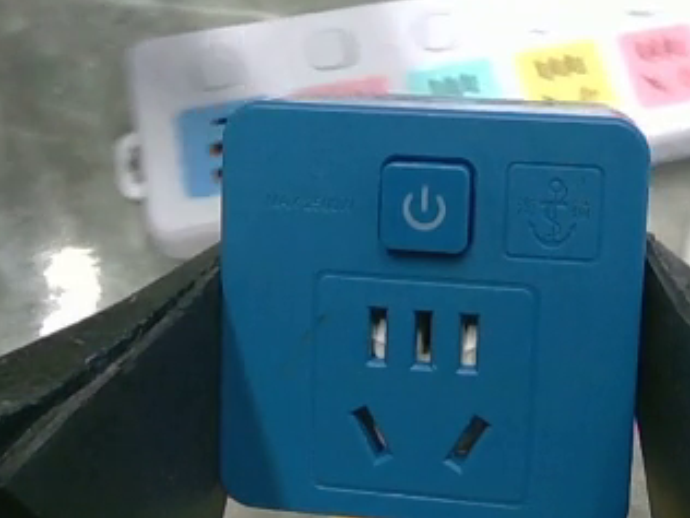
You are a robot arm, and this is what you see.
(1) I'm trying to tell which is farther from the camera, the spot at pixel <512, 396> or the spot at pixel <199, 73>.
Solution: The spot at pixel <199, 73>.
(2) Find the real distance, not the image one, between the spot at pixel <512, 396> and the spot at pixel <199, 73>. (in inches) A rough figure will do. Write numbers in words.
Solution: Nine inches.
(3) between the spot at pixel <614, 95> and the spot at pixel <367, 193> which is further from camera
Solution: The spot at pixel <614, 95>.
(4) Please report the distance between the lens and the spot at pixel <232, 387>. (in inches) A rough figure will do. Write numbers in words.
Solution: Five inches.
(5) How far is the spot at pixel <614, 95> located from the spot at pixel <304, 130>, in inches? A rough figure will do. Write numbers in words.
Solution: Nine inches.
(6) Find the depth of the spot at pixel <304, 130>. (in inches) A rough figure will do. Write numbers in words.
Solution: Five inches.
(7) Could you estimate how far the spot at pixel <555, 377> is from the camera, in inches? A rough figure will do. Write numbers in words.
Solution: Five inches.
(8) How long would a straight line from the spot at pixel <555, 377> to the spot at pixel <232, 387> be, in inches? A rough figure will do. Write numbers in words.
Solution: Two inches.
